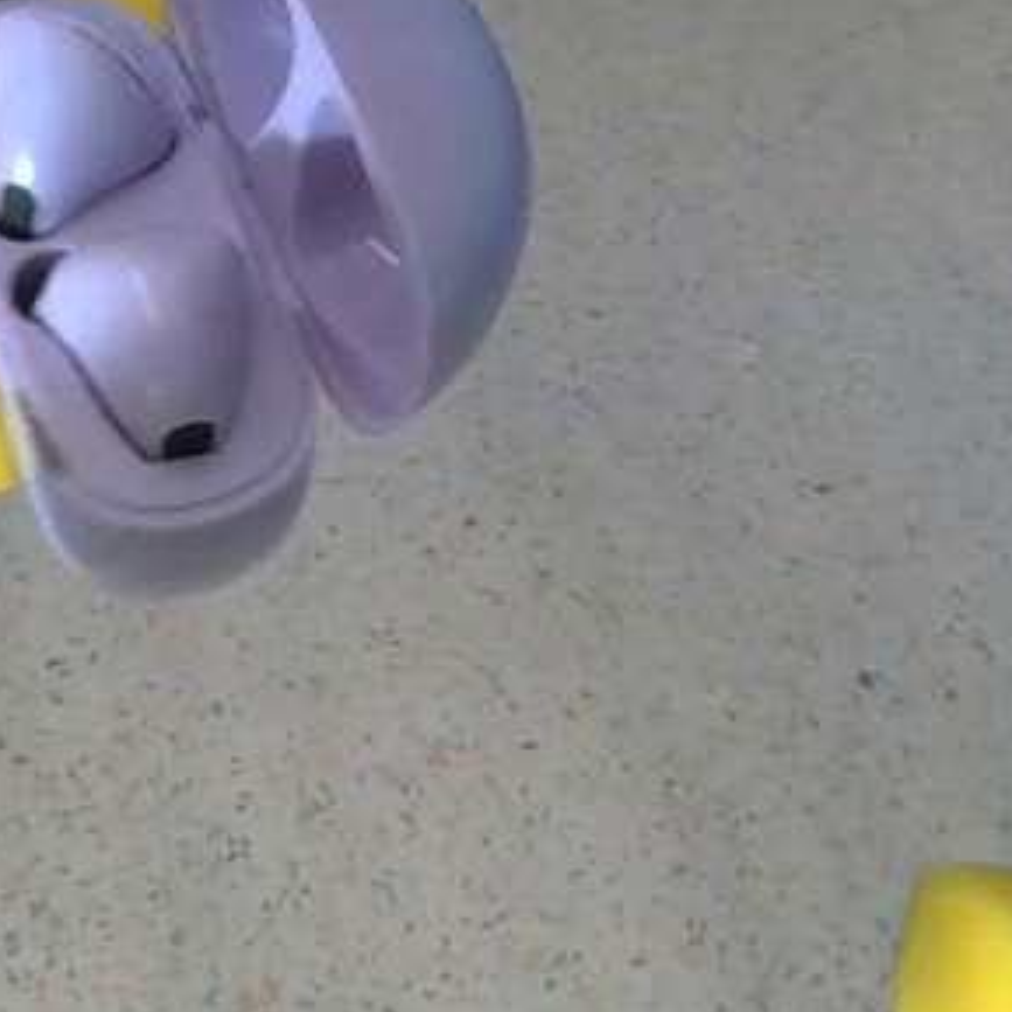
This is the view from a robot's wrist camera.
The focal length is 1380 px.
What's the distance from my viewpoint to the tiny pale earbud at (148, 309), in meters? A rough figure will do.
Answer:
0.09 m
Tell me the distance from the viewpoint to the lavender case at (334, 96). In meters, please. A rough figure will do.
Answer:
0.09 m
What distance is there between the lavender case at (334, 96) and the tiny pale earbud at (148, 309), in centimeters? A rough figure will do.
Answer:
2 cm
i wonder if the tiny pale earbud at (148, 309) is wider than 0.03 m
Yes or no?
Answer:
No
